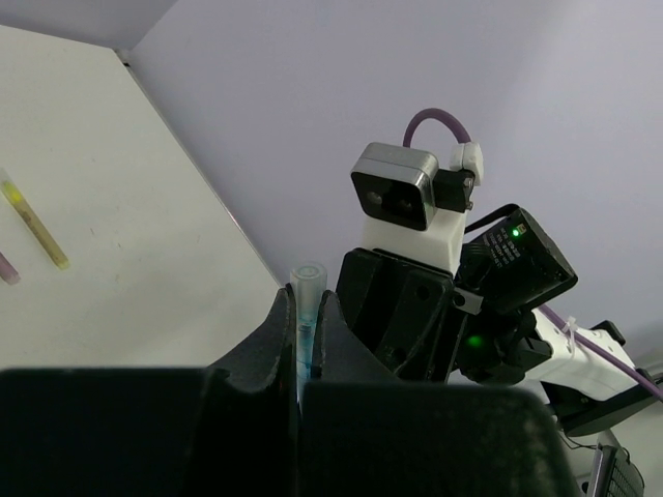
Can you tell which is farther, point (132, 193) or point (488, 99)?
point (488, 99)

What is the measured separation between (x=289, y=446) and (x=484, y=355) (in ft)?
0.910

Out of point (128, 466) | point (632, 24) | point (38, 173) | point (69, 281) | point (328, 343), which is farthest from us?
point (632, 24)

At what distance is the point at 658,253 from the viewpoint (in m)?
0.679

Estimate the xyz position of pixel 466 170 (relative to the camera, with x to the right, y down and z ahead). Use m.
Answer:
(0.070, -0.042, 0.208)

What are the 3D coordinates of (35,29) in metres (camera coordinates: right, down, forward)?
(-0.421, -0.317, 0.574)

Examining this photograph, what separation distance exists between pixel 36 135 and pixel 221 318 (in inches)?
12.89

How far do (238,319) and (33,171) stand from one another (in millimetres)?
327

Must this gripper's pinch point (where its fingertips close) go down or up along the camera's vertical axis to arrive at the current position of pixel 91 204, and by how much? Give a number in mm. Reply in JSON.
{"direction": "up", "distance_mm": 76}

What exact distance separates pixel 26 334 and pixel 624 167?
32.77 inches

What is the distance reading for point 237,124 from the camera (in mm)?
766

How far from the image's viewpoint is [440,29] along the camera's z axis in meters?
0.644

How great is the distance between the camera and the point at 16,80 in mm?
496

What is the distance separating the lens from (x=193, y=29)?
28.66 inches

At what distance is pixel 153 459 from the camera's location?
0.099 ft

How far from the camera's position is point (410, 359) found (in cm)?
20.9

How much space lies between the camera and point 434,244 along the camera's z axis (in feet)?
0.727

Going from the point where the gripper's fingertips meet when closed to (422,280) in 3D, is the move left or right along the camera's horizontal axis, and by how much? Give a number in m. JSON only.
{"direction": "right", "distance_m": 0.052}

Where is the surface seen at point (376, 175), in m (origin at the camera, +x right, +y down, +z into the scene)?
(0.023, -0.038, 0.204)

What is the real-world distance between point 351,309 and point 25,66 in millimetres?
575

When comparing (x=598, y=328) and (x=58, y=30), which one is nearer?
(x=598, y=328)

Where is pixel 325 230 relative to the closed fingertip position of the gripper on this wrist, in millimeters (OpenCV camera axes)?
(-2, -58, 646)

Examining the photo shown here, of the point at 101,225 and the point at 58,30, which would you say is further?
the point at 58,30

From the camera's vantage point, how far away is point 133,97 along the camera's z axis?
2.243 ft

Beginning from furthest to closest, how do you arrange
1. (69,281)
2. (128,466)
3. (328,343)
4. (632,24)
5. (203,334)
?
(632,24), (203,334), (69,281), (328,343), (128,466)

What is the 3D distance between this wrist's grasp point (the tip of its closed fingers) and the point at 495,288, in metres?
0.165

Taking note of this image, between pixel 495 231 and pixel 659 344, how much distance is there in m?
0.694
